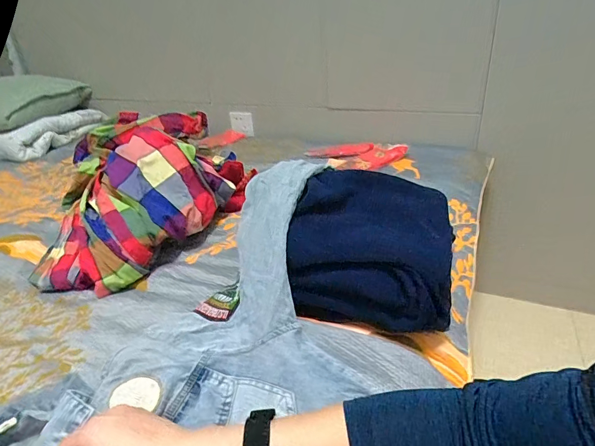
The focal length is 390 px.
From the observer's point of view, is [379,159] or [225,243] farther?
[379,159]

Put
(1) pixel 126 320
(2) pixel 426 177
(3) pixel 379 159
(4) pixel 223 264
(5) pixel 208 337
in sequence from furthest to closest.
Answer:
(3) pixel 379 159
(2) pixel 426 177
(4) pixel 223 264
(1) pixel 126 320
(5) pixel 208 337

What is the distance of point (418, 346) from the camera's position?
0.517m

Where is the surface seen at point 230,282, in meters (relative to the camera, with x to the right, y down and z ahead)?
(-0.114, 0.101, 0.671)

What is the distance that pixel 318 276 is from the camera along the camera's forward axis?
52.4 cm

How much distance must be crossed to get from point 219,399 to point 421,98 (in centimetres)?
93.5

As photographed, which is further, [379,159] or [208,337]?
[379,159]

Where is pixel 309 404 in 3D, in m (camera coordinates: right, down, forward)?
(0.013, 0.193, 0.417)

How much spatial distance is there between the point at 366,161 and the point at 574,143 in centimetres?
55.6

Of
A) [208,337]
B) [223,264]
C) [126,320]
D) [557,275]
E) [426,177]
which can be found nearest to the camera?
[208,337]

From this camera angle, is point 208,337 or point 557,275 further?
point 557,275

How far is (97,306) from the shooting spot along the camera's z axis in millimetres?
630

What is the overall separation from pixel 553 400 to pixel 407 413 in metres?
0.104

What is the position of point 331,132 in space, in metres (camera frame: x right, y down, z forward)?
(0.122, -0.323, 1.398)

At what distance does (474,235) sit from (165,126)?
83.3 centimetres

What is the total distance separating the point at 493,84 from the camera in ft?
2.774

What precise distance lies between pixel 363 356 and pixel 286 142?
34.11 inches

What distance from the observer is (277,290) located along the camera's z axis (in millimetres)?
505

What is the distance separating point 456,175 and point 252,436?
864 mm

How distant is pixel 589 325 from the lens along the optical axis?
1.208m

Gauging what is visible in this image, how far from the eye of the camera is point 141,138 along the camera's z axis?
2.507ft

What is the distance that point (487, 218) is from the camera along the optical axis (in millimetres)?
1166

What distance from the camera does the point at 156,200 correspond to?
70.7 centimetres
